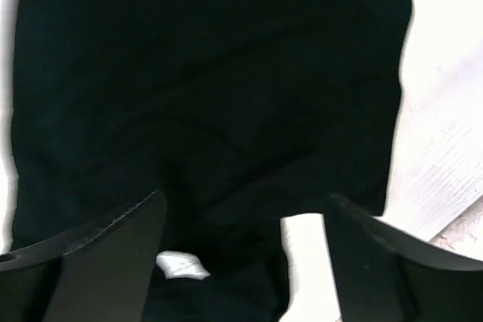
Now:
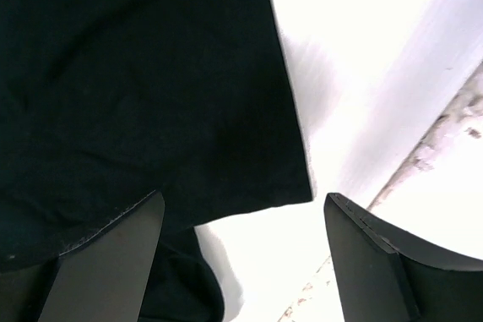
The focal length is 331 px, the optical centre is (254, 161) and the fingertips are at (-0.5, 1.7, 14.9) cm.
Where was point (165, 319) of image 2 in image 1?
[243, 300]
